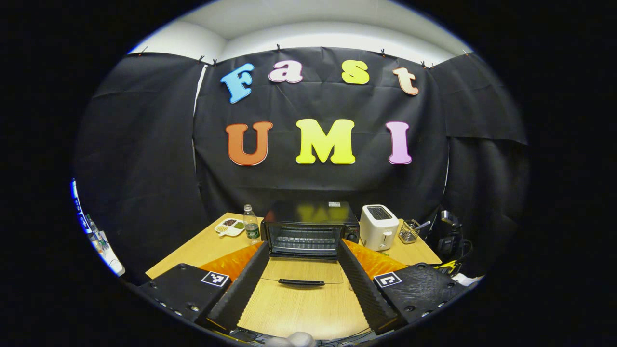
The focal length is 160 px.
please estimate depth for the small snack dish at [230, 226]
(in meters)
0.674 meters.
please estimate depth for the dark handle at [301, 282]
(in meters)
0.352 meters.
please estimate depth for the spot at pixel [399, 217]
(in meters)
0.855 meters.
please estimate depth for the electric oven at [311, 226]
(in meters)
0.455 meters.
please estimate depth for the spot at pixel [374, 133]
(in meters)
0.827 meters.
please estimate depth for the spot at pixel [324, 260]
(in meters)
0.487 meters.
